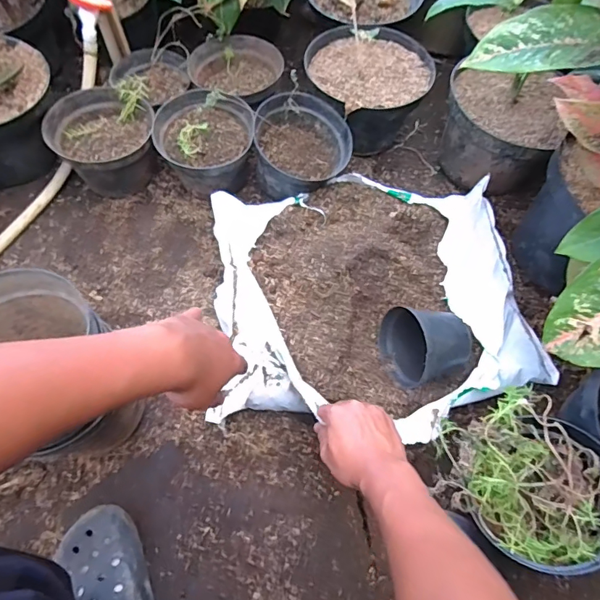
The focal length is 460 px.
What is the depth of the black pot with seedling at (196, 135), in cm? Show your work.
Edge pixels: (204, 89), (204, 196)
Real size ≈ 19.4 cm
Apparent size = 196 - 89 = 107 px
Depth = focal length × real size / apparent size = 460 × 19.4 / 107 = 83.4 cm
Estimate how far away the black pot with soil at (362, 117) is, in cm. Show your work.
Edge pixels: (323, 32), (390, 145)
Real size ≈ 25.5 cm
Apparent size = √((390 - 323)² + (145 - 32)²) = 131 px
Depth = focal length × real size / apparent size = 460 × 25.5 / 131 = 89.5 cm
